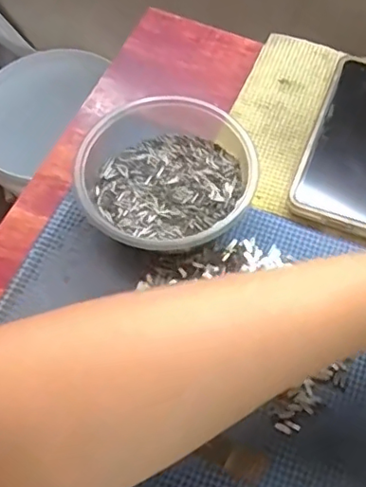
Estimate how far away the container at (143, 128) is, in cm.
38.9
